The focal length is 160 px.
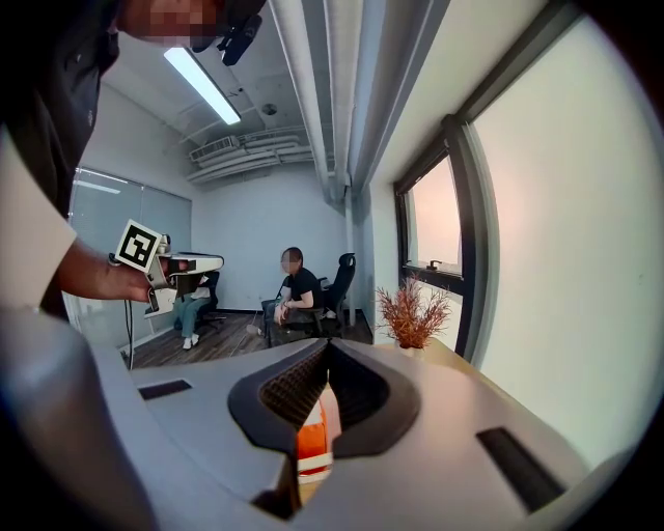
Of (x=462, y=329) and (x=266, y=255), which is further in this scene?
(x=266, y=255)

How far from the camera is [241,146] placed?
2.026 metres

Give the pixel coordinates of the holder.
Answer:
[310, 441]

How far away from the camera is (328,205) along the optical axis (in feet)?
8.539

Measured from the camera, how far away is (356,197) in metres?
2.361

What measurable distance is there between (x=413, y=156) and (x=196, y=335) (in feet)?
10.265

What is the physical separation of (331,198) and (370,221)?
45.83 inches

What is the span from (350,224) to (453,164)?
158.5cm

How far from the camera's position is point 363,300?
2.538m

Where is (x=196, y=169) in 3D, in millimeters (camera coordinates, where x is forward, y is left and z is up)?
(2360, 2794, 1958)

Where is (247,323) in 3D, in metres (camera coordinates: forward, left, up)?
(2.392, 1.421, -1.021)

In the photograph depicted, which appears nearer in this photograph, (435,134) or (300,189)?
(435,134)

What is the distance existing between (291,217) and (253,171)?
1.253 m

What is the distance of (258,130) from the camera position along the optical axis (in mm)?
2058

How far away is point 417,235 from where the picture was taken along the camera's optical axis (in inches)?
50.40

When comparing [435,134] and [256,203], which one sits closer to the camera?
[435,134]

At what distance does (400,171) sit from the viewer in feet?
3.938

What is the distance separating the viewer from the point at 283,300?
1.534 m
